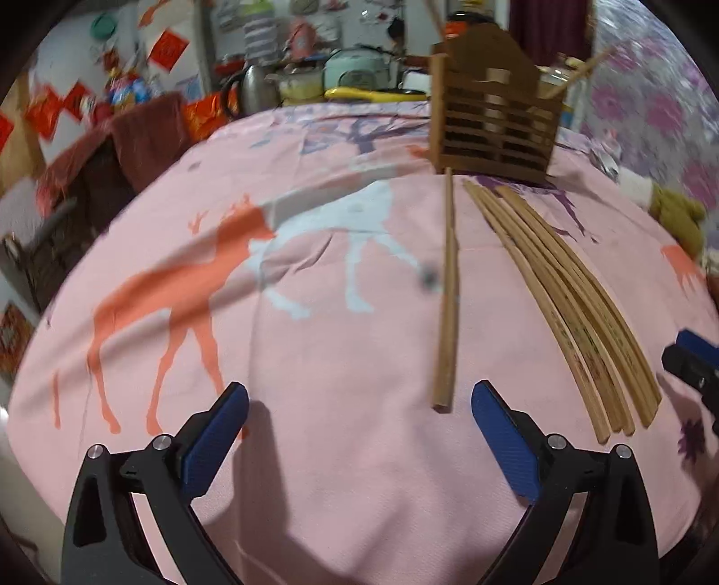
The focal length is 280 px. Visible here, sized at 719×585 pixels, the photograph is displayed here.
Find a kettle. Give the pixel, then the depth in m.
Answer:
[256,90], 0.678 m

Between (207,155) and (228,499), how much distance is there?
50.2 centimetres

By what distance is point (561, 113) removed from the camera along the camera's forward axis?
187 millimetres

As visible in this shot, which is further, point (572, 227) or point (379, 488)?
point (572, 227)

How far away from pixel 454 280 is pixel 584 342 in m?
0.093

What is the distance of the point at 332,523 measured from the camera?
8.1 cm

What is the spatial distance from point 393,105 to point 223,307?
0.601 meters

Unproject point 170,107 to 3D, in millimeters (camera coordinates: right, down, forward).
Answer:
(-1305, -1364, 1172)

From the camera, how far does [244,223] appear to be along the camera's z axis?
196 mm

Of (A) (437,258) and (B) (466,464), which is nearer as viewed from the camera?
(B) (466,464)

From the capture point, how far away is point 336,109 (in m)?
0.469

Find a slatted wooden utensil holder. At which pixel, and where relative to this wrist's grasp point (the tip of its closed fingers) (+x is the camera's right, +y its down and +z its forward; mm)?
[494,122], offset (140, -227, 86)

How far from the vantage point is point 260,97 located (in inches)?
27.53

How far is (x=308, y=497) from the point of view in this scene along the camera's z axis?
0.088m

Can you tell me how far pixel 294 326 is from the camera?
14.3 centimetres

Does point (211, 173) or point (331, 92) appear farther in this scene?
point (331, 92)

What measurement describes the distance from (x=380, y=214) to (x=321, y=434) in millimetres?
164

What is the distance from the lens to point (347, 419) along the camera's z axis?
111mm

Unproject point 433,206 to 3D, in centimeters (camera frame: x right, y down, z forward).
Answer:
(6.0, -8.2, 21.3)
